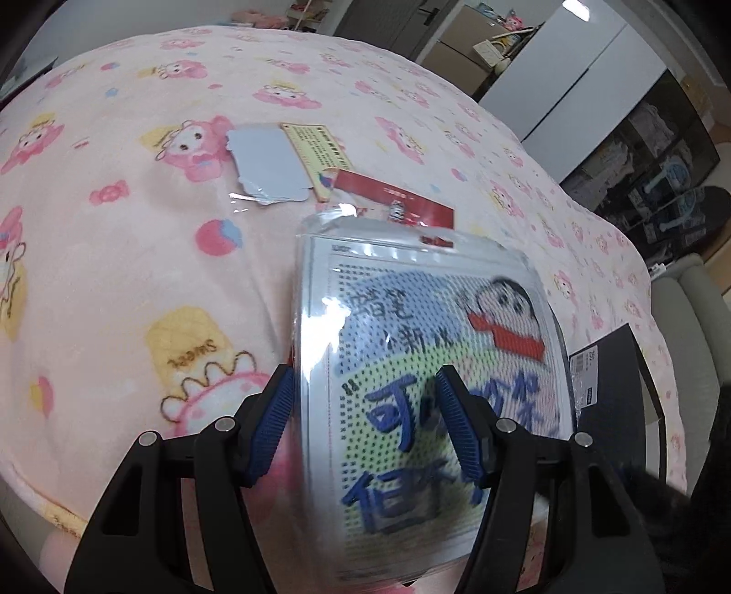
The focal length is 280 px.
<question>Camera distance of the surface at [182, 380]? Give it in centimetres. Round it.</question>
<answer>10 centimetres</answer>
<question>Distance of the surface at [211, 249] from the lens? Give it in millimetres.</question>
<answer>148 millimetres</answer>
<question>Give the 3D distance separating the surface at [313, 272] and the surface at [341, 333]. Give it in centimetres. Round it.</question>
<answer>3 centimetres</answer>
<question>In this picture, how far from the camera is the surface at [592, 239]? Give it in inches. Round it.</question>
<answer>30 inches</answer>
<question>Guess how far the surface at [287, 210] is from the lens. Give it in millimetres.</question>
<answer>190 millimetres</answer>
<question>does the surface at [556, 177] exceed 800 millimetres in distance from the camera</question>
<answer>Yep</answer>
